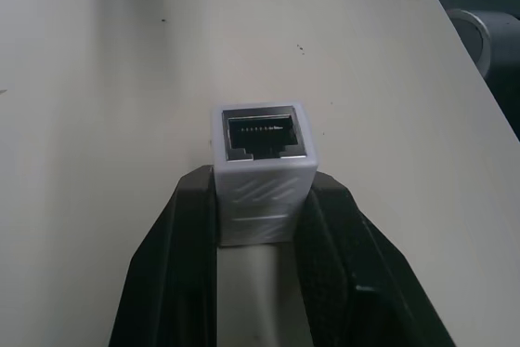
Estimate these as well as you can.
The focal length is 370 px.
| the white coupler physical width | 0.02m |
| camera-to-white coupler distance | 0.07m |
